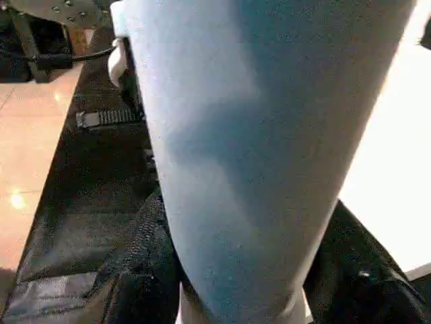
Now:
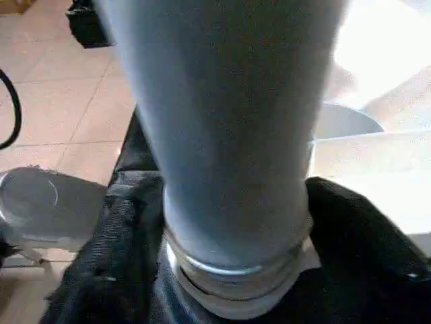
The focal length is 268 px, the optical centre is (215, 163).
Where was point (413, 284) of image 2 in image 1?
on the gripper
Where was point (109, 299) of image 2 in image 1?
out of view
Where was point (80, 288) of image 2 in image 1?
on the gripper
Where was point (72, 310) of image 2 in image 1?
on the gripper
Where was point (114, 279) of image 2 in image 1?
out of view
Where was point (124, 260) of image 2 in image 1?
on the gripper
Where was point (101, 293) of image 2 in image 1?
on the gripper
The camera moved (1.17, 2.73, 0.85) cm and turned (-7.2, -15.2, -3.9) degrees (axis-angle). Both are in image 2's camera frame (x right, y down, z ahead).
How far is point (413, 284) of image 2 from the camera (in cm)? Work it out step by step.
In image 1: it moves with the camera, so can't triangulate
Depth: about 5.7 cm
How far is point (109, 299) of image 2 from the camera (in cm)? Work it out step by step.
In image 1: out of view, so can't triangulate
Depth: about 5.7 cm
